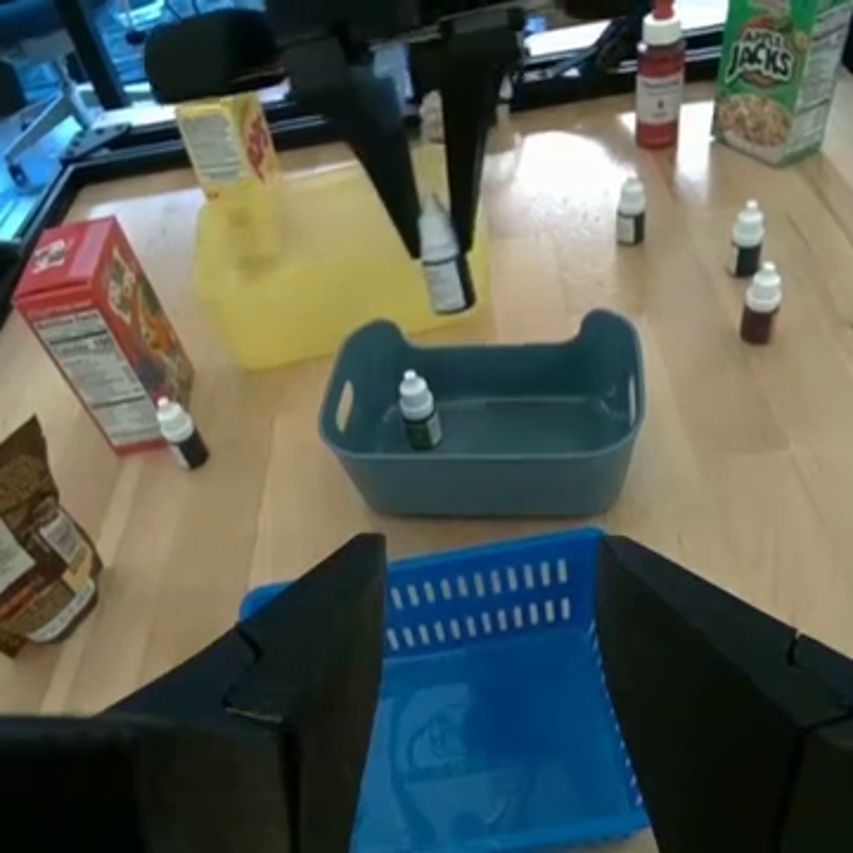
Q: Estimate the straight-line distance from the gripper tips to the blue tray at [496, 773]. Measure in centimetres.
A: 22.9 centimetres
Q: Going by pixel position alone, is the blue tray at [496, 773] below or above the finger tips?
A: Below
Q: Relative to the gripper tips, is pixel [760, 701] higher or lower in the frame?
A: Lower
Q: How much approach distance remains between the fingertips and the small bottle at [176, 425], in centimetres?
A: 31.1 centimetres
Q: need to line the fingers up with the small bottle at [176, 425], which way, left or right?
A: Left
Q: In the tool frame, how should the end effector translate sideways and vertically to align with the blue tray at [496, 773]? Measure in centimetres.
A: 2.1 centimetres to the right / 17.7 centimetres down
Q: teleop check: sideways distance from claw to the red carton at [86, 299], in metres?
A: 0.181 metres to the left
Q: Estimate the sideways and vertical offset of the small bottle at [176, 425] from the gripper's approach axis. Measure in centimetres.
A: 14.7 centimetres to the left / 8.8 centimetres down
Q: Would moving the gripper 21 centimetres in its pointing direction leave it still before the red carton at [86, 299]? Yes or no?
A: Yes
